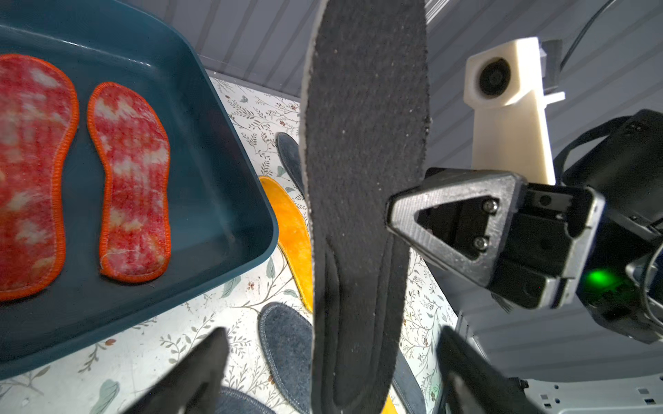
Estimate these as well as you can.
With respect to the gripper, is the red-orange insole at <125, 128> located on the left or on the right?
Going by the photo, left.

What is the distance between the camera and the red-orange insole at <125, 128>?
I'd estimate 10.6 in.

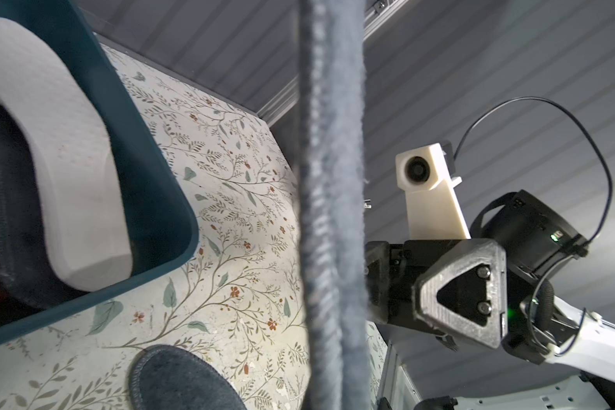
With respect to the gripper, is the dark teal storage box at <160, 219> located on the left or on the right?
Going by the photo, left.

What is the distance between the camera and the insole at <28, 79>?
I'd estimate 8.4 in.

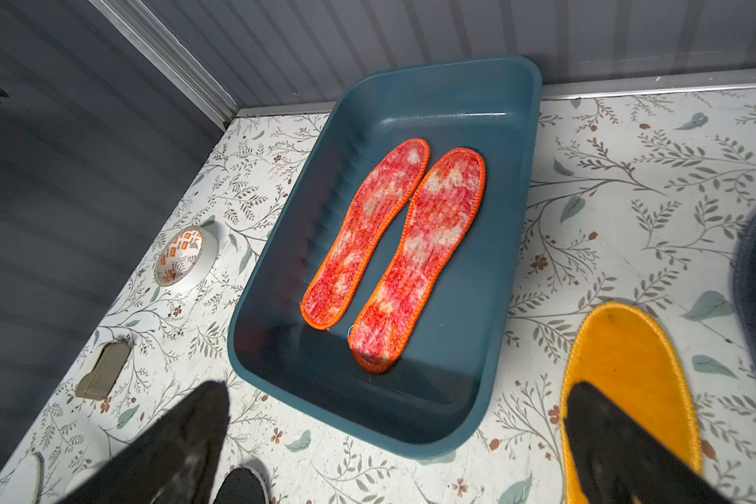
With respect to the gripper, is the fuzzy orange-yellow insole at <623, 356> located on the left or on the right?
Going by the photo, right.

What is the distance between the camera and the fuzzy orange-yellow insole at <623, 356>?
I'd estimate 10.0 in.

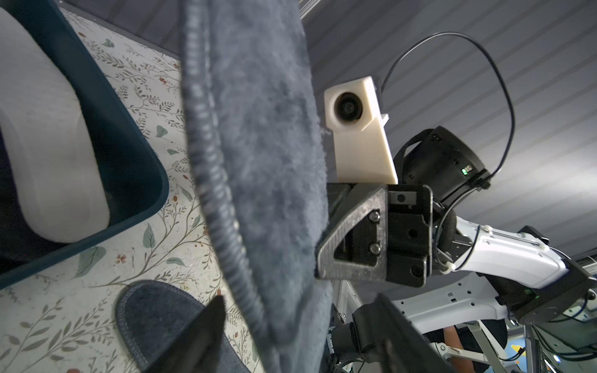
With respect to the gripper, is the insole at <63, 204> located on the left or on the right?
Going by the photo, left.

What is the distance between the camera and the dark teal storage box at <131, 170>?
I'd estimate 9.4 in.

